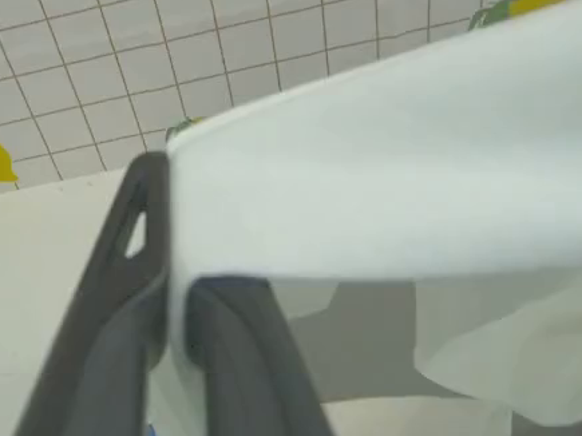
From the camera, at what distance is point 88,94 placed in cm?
61.1

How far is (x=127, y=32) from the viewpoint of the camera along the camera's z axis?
22.62 inches

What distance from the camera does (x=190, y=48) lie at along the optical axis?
23.69 inches

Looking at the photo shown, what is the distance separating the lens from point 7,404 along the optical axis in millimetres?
509

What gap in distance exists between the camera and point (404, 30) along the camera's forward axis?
2.115ft

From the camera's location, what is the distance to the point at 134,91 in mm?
622
